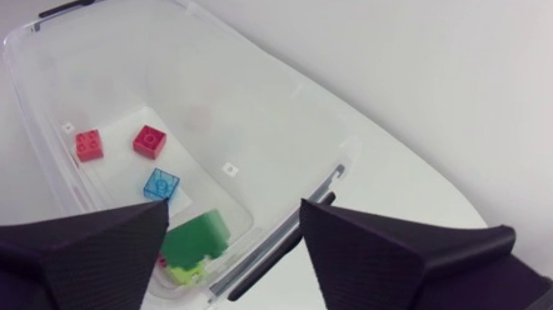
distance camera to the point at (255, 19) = 20.3 inches
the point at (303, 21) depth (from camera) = 18.7 inches
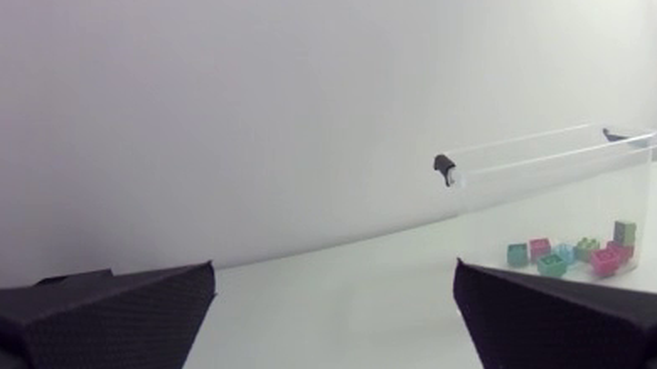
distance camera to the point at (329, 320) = 19.6 inches
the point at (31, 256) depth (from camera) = 31.4 inches
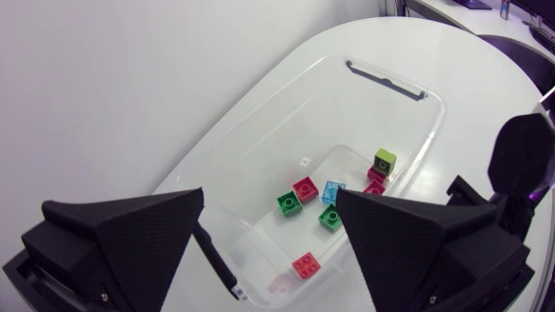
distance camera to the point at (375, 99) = 10.9 inches
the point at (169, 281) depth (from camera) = 2.7 inches
